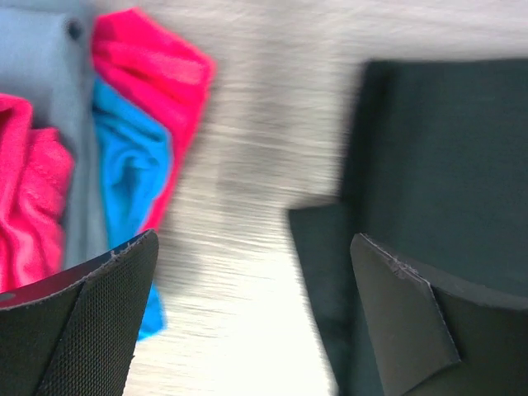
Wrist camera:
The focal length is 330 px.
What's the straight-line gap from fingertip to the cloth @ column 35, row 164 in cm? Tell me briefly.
About 9.7 centimeters from the cloth @ column 35, row 164.
